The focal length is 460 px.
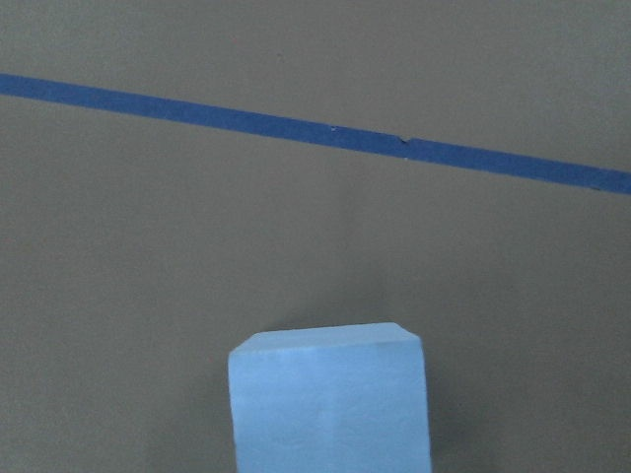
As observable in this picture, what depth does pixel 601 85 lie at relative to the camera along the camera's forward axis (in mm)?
205

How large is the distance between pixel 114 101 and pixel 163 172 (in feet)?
0.135

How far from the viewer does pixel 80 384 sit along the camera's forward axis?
0.202m

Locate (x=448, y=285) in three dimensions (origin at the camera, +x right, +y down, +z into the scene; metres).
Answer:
(0.058, 0.020, 0.199)

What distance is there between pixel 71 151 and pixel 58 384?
0.106 meters

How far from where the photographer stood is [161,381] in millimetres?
201

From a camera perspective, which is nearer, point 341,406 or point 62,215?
point 341,406

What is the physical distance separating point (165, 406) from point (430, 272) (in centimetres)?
13.0

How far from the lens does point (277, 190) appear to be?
0.206 meters

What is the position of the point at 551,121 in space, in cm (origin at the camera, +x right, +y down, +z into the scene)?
(10.5, -5.2, 20.4)

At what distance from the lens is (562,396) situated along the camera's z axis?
19.3cm

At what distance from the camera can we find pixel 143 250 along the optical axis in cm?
20.6

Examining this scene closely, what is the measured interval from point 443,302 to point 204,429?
11.7cm

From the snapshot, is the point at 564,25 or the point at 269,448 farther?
the point at 564,25

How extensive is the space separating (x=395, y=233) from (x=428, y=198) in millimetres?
21

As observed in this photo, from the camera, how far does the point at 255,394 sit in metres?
0.138

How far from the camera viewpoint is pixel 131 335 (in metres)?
0.203

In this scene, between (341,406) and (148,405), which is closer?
(341,406)

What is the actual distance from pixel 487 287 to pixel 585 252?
4.5 cm

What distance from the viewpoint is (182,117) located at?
210 mm

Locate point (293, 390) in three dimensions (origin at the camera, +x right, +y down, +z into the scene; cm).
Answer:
(-0.7, 4.6, 13.7)
